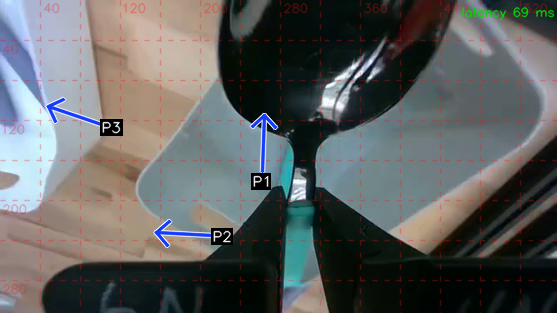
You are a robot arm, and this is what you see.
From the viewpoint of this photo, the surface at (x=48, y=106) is 17.5 centimeters away.
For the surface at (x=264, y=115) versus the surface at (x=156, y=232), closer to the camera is the surface at (x=264, y=115).
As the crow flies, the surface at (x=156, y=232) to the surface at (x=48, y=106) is 17.7 centimeters.
